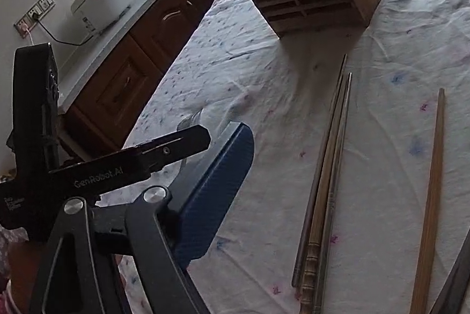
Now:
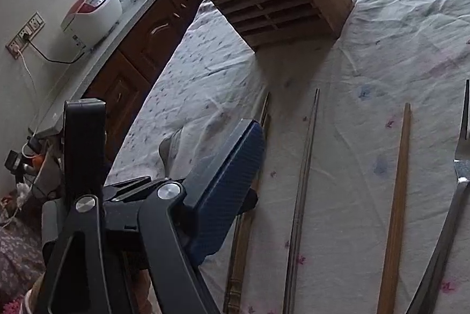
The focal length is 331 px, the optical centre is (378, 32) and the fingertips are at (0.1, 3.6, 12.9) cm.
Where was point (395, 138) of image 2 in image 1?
[430, 120]
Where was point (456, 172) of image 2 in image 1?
out of view
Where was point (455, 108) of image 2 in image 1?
out of view
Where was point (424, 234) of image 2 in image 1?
[460, 210]
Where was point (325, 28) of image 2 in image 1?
[355, 16]
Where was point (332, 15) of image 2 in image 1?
[363, 4]
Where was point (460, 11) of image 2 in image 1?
out of view
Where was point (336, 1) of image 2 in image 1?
out of view
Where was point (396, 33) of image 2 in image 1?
[427, 23]
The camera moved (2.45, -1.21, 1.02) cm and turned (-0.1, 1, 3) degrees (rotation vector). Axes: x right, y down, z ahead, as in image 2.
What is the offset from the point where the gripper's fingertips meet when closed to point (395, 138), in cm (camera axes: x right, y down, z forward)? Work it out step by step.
Same point in image 1: (430, 120)
Lens distortion: small
Without the rotation = (430, 120) rotated by (0.1, -1, -3) degrees = (429, 116)
Disparity in x = 429 − 395 = 34 px
Pixels from centre = 429 − 378 = 51 px
Depth = (focal length × move right − pixels from centre × move ahead) ÷ disparity = (331 × 2.45 − 51 × 1.02) ÷ 34 = (810.95 − 52.02) ÷ 34 = 758.93 ÷ 34 = 22.3 cm
Right of the camera ≈ 1.2 cm
Down from the camera ≈ 7.4 cm
Offset = (right, down, depth) − fingertips = (1.2, 7.4, 22.3) − (0.1, 3.6, 12.9) = (1.1, 3.8, 9.4) cm
Between the fingers? no
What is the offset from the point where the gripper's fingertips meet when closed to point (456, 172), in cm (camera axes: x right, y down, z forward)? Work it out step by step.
Same point in image 1: out of view, so can't triangulate
Estimated depth ≈ 18.2 cm
Right of the camera ≈ 4.7 cm
Down from the camera ≈ 8.4 cm
Offset = (right, down, depth) − fingertips = (4.7, 8.4, 18.2) − (0.1, 3.6, 12.9) = (4.6, 4.8, 5.3) cm
Between the fingers? no
